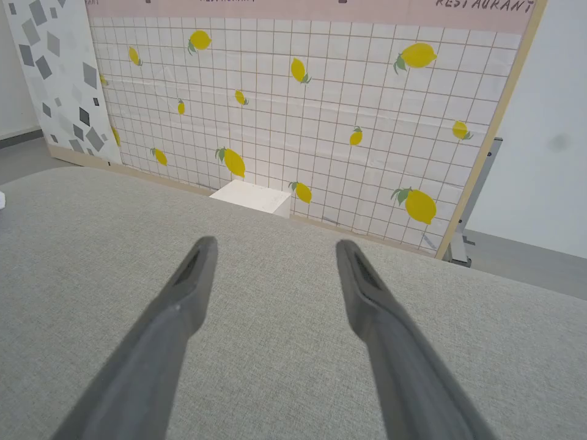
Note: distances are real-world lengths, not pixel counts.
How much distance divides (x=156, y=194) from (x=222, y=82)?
1.882 ft

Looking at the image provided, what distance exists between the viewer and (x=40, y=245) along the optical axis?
323mm

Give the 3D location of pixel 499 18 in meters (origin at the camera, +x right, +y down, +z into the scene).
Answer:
(0.414, -0.405, 0.615)

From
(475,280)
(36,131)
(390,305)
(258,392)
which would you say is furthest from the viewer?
(36,131)

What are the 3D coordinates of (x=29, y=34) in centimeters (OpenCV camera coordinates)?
(-108.5, -76.8, 109.0)

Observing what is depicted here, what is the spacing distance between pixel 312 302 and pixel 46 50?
4.960 ft

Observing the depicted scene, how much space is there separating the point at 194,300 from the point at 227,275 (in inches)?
9.30

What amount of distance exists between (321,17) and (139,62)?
25.39 inches

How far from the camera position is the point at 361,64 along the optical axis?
744 mm

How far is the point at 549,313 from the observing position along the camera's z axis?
32.7 cm

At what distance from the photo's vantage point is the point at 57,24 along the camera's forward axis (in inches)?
39.94

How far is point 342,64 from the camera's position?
0.759 metres

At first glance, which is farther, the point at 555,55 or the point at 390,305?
the point at 555,55

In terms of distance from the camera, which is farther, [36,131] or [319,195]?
[36,131]

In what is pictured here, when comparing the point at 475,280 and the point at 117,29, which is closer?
the point at 475,280

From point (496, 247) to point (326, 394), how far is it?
3.375 feet

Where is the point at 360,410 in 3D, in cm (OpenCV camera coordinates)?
(4.6, 13.1, 21.0)

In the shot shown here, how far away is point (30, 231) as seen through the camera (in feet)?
1.130

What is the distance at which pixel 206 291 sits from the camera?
0.089 m

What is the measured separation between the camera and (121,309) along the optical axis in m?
0.259

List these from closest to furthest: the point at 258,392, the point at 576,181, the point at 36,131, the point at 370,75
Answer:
1. the point at 258,392
2. the point at 370,75
3. the point at 576,181
4. the point at 36,131

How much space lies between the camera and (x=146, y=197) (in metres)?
0.453

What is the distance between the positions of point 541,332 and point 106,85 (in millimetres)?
1375
